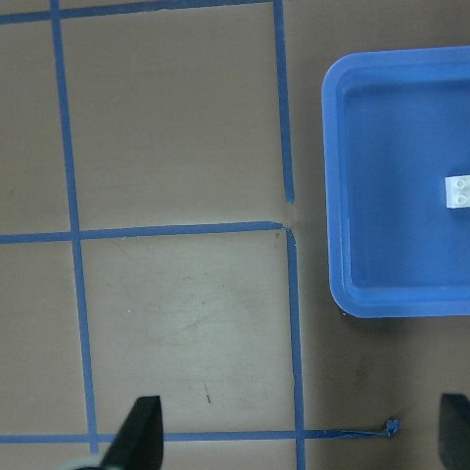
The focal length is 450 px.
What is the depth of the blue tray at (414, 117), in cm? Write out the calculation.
Physical size ≈ 26.5 cm
Edge pixels: (449, 48), (458, 313)
Size in pixels = √((458 - 449)² + (313 - 48)²) = 265 px
Depth = focal length · physical size / size in pixels = 450 · 26.5 / 265 = 45.0 cm
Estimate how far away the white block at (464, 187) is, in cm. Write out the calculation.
Physical size ≈ 3.3 cm
Edge pixels: (463, 175), (466, 207)
Size in pixels = √((466 - 463)² + (207 - 175)²) = 32 px
Depth = focal length · physical size / size in pixels = 450 · 3.3 / 32 = 46.4 cm
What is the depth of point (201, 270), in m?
0.51
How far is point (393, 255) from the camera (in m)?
0.49
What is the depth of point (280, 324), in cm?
50.9
